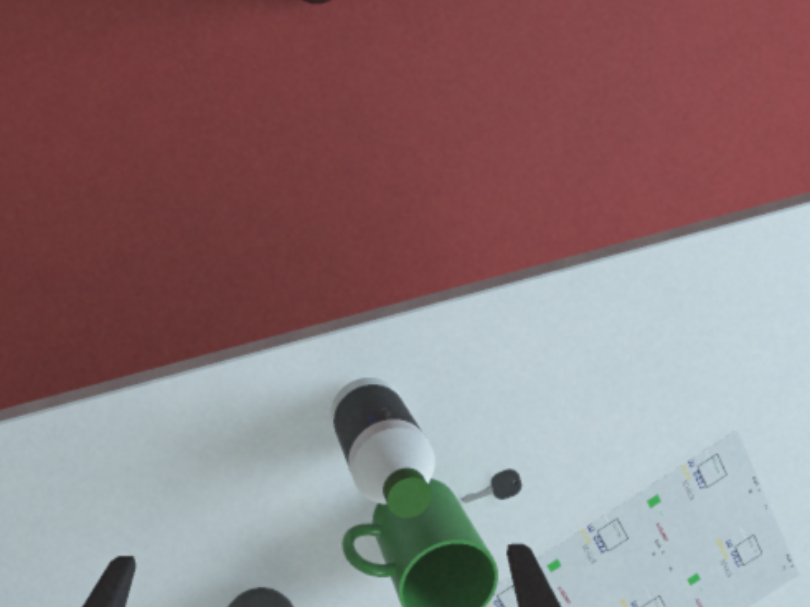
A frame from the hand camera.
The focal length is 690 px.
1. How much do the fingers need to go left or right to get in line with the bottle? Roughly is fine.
From here, 3 cm right.
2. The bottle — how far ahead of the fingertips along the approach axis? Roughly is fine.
Still 27 cm.
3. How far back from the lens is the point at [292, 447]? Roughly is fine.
Roughly 58 cm from the viewpoint.
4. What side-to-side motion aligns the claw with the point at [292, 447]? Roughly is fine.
About 4 cm left, I think.
